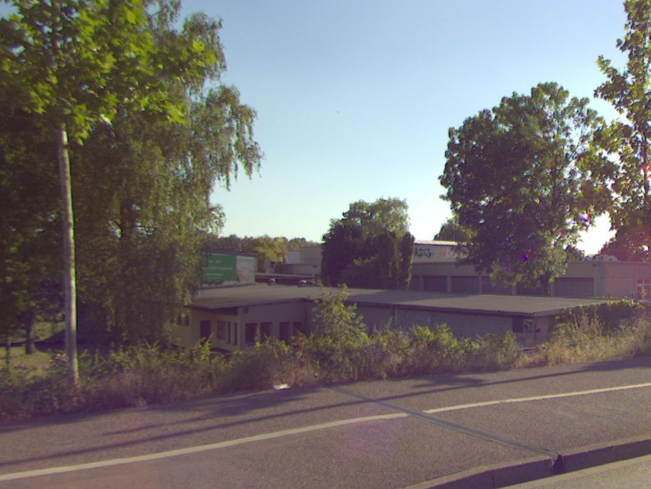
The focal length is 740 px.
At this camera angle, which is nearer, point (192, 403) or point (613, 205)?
point (192, 403)

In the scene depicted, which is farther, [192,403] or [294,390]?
[294,390]

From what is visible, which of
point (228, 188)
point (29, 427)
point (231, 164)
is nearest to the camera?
point (29, 427)

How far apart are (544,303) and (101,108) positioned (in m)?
23.4

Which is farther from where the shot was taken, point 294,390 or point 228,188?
point 228,188

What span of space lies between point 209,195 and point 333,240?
41.0 m

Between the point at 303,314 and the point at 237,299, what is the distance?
3.86m

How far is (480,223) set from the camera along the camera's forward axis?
4482 cm

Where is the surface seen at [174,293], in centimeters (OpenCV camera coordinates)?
(-727, 238, 3847)

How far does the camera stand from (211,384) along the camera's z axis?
366 inches

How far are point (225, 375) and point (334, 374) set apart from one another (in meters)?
1.41

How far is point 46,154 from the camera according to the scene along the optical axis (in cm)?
3459

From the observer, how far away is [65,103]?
8.94 m

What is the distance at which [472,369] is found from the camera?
410 inches

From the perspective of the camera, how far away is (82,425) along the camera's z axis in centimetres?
733

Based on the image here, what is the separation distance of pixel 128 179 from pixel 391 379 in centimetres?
2490

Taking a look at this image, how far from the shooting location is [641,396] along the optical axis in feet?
27.1

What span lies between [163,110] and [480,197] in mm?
35289

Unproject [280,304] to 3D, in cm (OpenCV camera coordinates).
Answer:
(-244, 333, 4339)

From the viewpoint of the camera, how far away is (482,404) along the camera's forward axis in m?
7.75

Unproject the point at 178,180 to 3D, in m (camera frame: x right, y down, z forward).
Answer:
(-6.42, -2.72, 35.25)

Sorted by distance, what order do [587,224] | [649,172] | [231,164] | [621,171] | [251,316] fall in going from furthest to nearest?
1. [587,224]
2. [251,316]
3. [231,164]
4. [621,171]
5. [649,172]

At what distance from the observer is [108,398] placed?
27.5 feet
